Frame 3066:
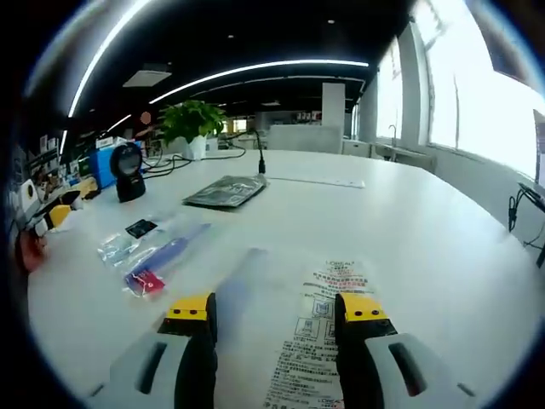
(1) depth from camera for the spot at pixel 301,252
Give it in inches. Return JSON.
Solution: {"answer_in": 7.0}
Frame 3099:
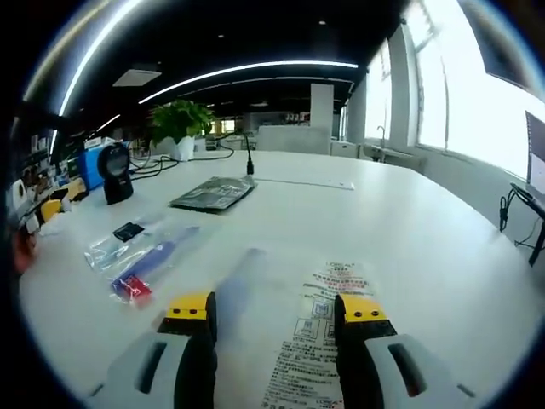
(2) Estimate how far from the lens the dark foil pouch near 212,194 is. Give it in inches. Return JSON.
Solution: {"answer_in": 11.9}
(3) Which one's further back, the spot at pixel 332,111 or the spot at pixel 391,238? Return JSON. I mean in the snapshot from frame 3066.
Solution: {"answer": "spot at pixel 332,111"}
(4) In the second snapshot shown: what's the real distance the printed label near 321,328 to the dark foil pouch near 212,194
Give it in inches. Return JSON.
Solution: {"answer_in": 10.8}
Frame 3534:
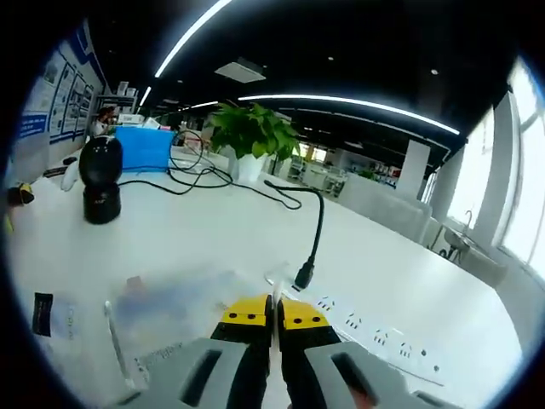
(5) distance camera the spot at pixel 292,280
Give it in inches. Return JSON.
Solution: {"answer_in": 8.9}
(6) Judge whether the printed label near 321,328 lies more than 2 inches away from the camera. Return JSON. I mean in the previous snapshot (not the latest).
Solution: {"answer": true}
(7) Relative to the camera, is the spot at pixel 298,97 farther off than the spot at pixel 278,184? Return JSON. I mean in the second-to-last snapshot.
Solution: {"answer": true}
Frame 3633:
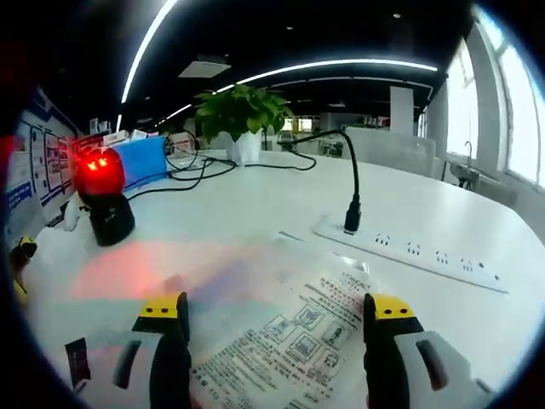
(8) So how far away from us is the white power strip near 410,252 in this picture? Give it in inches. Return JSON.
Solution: {"answer_in": 6.5}
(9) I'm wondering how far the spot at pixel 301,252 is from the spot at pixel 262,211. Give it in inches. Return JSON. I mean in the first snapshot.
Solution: {"answer_in": 4.1}
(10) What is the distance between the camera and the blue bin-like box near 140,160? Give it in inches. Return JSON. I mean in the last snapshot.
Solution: {"answer_in": 16.3}
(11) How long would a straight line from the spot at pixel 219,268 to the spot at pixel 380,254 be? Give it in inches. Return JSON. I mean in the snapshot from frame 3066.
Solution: {"answer_in": 6.3}
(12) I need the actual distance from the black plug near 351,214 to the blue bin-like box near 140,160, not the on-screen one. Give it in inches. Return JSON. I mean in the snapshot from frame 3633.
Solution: {"answer_in": 23.1}
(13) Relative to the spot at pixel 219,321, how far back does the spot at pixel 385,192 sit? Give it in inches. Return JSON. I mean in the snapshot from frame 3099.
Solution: {"answer_in": 10.9}
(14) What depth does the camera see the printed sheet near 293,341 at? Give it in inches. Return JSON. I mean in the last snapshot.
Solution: {"answer_in": 3.3}
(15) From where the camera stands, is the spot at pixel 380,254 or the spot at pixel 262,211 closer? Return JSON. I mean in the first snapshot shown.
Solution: {"answer": "spot at pixel 380,254"}
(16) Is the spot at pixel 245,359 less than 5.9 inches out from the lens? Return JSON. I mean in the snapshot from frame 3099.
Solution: {"answer": true}
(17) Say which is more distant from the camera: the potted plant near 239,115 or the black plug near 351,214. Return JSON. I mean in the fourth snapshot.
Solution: {"answer": "potted plant"}
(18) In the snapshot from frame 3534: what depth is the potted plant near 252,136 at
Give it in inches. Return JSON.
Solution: {"answer_in": 22.6}
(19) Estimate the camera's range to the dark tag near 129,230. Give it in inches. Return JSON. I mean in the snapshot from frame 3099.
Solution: {"answer_in": 7.2}
